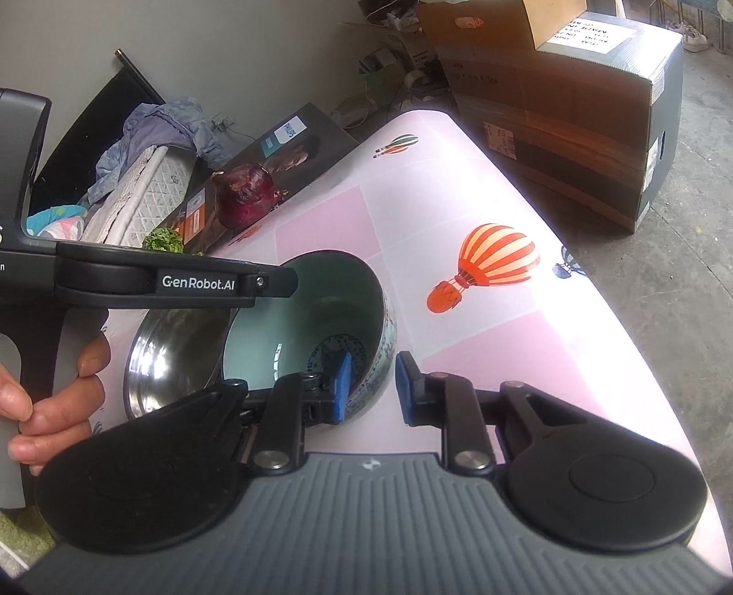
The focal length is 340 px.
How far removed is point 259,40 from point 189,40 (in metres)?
0.337

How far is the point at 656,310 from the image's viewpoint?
0.520 meters

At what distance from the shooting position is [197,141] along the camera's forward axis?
46.29 inches

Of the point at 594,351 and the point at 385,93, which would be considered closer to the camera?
the point at 594,351

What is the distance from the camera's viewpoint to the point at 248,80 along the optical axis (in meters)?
1.349

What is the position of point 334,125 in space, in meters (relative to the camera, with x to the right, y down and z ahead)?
(-0.063, -0.267, 0.552)

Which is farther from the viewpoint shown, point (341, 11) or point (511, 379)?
point (341, 11)

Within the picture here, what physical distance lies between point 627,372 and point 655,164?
24.50 inches

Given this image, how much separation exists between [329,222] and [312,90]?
1.455m

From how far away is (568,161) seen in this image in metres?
0.657

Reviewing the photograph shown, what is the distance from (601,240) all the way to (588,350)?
0.649 metres

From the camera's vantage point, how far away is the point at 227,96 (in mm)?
1372

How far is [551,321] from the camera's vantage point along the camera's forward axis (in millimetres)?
183

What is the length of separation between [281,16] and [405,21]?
23.06 inches

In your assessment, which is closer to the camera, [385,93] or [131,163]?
[131,163]

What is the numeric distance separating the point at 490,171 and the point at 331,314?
0.712ft

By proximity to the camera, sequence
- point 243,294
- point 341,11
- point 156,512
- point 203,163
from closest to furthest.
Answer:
1. point 156,512
2. point 243,294
3. point 341,11
4. point 203,163

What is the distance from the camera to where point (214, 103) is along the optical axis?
4.505 ft

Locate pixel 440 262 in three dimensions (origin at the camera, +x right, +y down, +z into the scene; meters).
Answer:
(0.048, -0.011, 0.234)

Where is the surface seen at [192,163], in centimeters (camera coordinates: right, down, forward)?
(-80.2, -51.8, 132.4)

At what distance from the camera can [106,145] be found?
126.0cm

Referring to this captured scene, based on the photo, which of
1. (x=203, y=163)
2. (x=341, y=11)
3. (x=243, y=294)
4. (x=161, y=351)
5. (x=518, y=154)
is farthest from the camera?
(x=203, y=163)

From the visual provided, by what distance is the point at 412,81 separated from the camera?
1.136 metres
